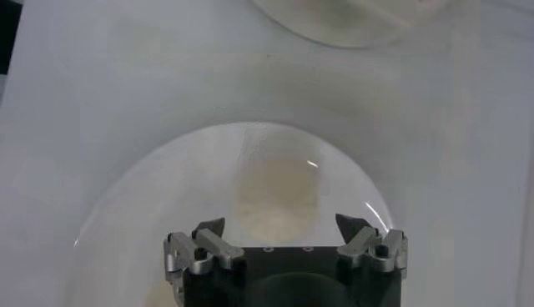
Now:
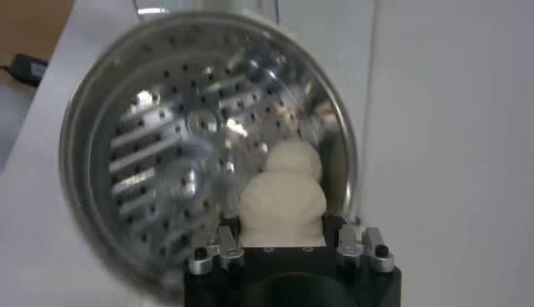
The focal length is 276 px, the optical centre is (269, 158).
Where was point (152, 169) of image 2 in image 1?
out of view
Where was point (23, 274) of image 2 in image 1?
[104, 35]
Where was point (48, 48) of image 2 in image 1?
out of view
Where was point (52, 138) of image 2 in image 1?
out of view
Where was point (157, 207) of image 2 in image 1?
out of view
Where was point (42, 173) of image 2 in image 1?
out of view
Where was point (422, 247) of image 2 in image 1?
out of view
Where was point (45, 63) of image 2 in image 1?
out of view
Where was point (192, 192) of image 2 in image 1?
out of view
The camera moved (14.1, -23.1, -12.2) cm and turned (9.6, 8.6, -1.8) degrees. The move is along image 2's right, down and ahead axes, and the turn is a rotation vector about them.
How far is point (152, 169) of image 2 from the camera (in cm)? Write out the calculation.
Same point in image 1: out of view, so can't triangulate
Depth by eye ≈ 30.5 cm
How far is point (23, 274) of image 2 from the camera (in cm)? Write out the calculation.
Same point in image 1: (104, 35)
Lens distortion: small
Without the rotation = (104, 35) rotated by (-9.6, -8.6, 1.8) degrees = (59, 72)
Parallax in y = 72 − 274 = -202 px
Pixels from centre = 72 − 158 = -86 px
Depth = (focal length × move down − pixels from centre × move ahead) ÷ parallax = (276 × (-23.1) − (-86) × (-12.2)) ÷ (-202) = (-6375.6 − 1049.2) ÷ (-202) = -7424.8 ÷ (-202) = 36.8 cm
